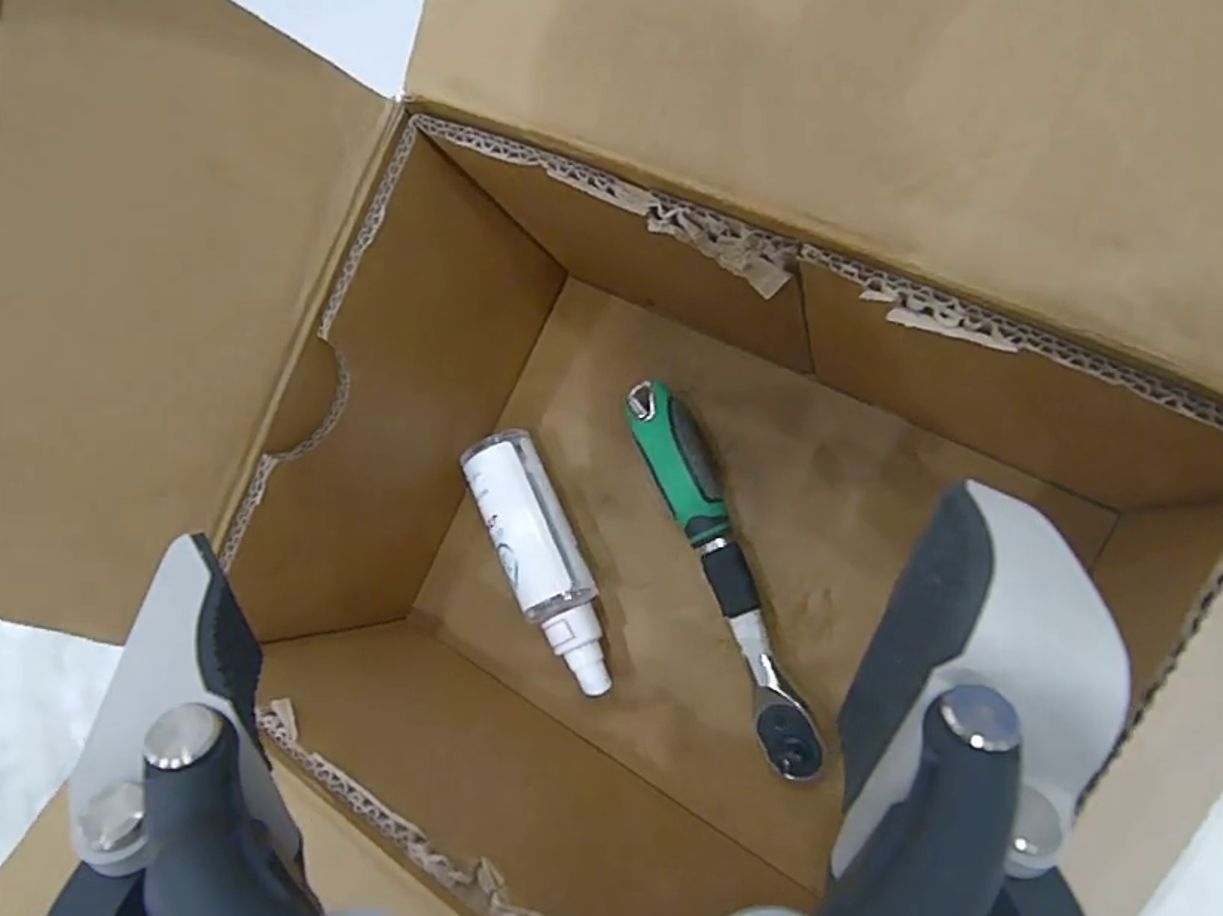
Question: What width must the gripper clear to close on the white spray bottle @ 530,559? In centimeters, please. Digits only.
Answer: 4.0

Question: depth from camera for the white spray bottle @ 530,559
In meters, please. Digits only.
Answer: 0.376

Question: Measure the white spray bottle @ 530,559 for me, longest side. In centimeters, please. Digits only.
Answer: 14.5

